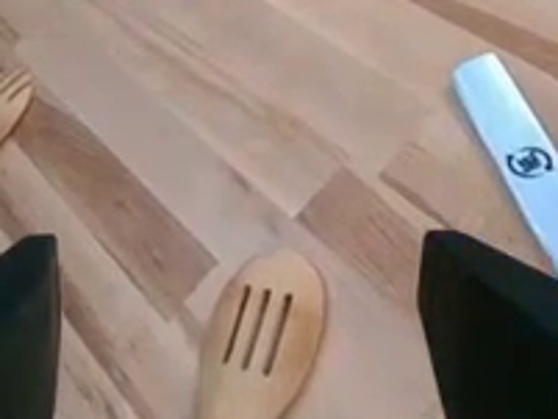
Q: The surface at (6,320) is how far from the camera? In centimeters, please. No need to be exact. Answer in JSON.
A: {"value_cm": 8}
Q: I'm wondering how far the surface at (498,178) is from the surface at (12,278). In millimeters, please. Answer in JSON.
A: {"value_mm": 375}
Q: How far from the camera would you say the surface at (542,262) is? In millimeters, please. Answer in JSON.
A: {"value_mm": 417}
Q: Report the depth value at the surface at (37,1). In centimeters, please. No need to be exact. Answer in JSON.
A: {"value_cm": 66}
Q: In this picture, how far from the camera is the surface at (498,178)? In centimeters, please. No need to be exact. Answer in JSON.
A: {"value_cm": 44}
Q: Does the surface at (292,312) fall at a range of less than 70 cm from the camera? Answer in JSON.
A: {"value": true}
